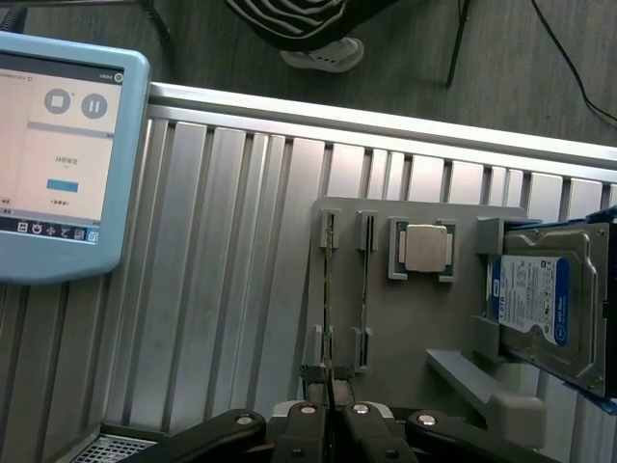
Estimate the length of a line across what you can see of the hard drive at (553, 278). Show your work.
True size ~ 10.0 cm
Edges: (553, 226), (553, 373)
Apparent size = 373 - 226 = 147 px
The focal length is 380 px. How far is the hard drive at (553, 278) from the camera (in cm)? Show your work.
Distance from the camera = focal length * true size / apparent size = 380 * 10.0 / 147 = 25.9 cm
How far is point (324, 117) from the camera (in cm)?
37.8
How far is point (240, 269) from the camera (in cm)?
37.4
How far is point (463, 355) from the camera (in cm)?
35.8
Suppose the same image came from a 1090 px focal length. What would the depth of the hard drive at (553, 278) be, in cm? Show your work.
Distance from the camera = focal length * true size / apparent size = 1090 * 10.0 / 147 = 74.1 cm
